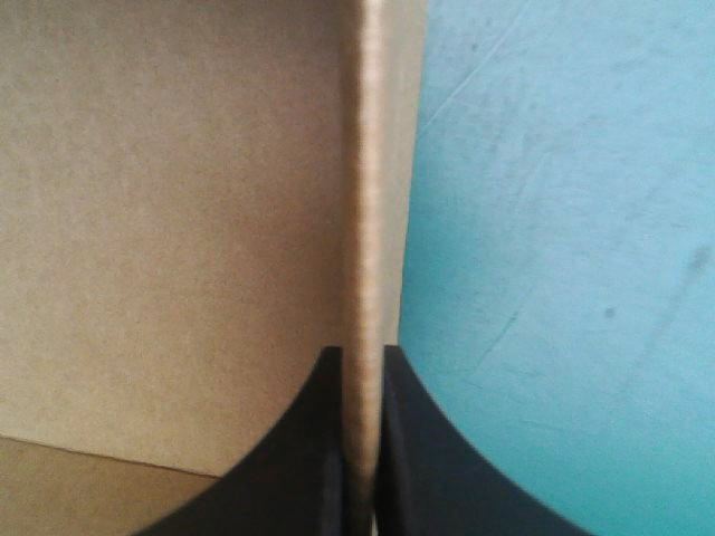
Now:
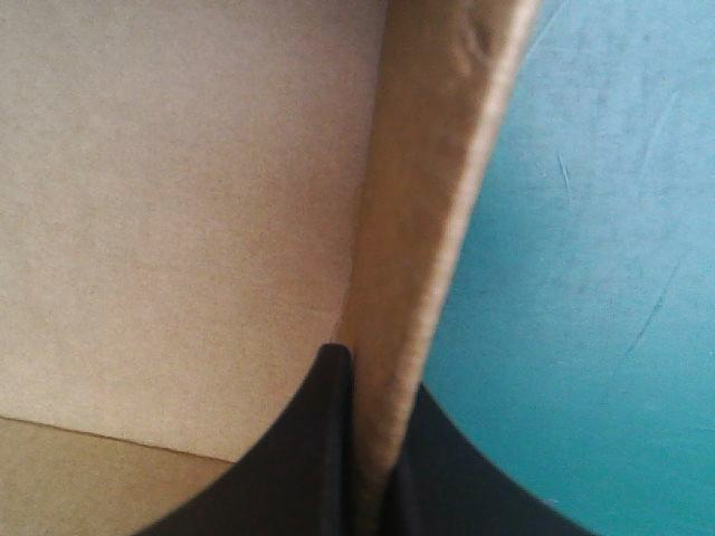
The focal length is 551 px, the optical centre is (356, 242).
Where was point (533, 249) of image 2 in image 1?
[426, 259]
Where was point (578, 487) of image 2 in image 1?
hidden
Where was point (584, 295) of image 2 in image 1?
[460, 302]
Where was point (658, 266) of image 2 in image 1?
[518, 286]
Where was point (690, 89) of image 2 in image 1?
[558, 153]
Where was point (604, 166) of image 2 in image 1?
[488, 201]
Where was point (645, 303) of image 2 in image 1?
[504, 314]
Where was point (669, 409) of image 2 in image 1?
[512, 404]
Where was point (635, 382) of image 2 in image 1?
[488, 378]
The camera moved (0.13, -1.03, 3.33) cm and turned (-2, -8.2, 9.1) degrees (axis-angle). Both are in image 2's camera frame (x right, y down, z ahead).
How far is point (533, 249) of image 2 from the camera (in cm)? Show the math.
In image 1: (426, 259)
Lens distortion: small
Without the rotation = (426, 259) rotated by (2, 8.2, -9.1) degrees = (508, 222)
Disparity in y = 222 − 249 = -27 px
Pixels from centre = 222 − 242 = -20 px
Depth = (focal length × move down − pixels from centre × move ahead) / disparity = (551 × (-1.03) − (-20) × 3.33) / (-27) = (-567.53 − (-66.6)) / (-27) = -500.93 / (-27) = 18.6 cm
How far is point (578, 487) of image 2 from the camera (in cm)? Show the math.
In image 1: hidden, so can't triangulate
Depth ≈ 19.9 cm
